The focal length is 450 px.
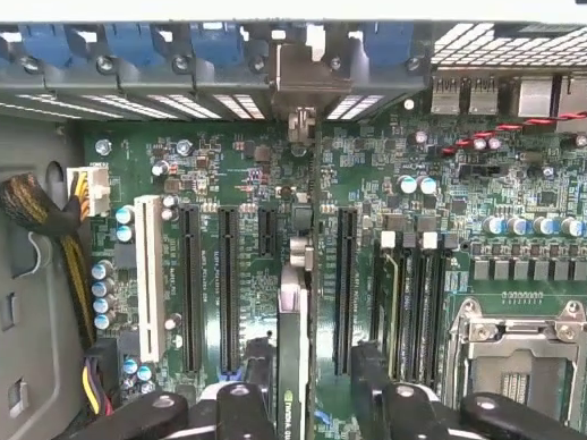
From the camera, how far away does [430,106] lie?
21.4 centimetres

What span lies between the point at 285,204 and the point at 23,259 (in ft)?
0.405

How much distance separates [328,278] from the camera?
0.237 metres

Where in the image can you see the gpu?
(294, 379)

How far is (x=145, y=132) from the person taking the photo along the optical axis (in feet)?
0.749

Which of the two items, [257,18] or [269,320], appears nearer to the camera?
[257,18]

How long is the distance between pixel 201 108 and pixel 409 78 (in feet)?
0.276

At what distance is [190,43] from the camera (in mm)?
115

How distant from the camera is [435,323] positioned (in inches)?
9.43

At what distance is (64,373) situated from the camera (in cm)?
22.1

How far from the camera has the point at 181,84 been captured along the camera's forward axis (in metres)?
0.121

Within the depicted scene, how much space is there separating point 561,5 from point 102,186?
0.657 ft

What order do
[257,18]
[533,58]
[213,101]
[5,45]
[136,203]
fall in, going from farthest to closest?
[136,203]
[533,58]
[213,101]
[5,45]
[257,18]

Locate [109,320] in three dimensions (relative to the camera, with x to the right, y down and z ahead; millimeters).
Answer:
(-98, 54, 235)

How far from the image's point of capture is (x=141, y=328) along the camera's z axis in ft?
0.748

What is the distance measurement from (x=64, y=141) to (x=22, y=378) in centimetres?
11.3

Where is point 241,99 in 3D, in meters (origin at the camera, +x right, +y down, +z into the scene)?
(-0.017, -0.039, 0.144)

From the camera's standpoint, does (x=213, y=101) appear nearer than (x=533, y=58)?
Yes
